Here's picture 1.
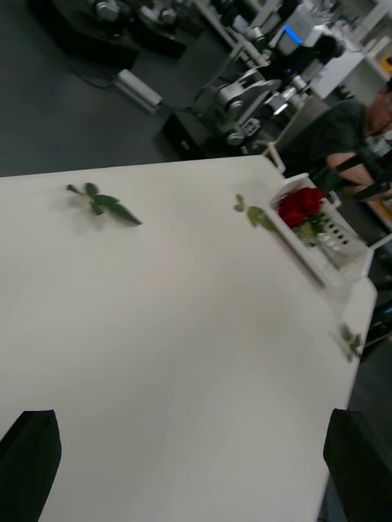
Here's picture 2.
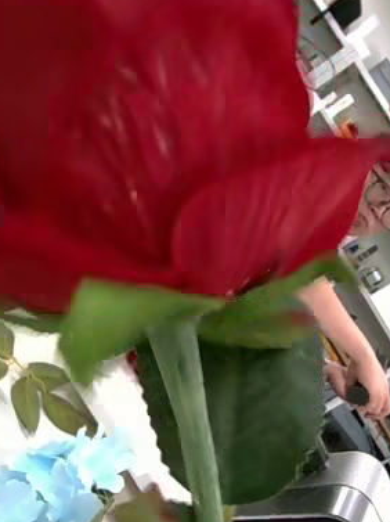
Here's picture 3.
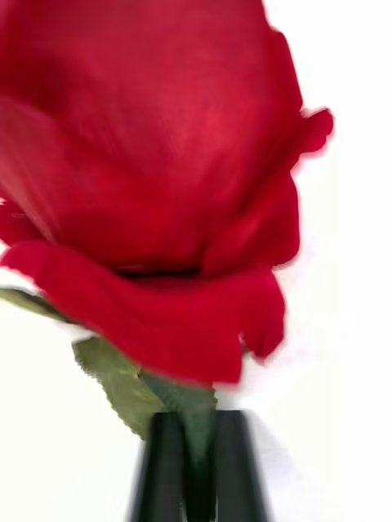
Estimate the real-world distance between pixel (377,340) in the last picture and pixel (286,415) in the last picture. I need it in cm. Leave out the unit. 3.7
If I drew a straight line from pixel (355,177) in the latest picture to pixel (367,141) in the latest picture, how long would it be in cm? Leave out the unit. 1.2
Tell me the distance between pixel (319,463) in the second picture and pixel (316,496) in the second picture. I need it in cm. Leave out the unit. 1.1
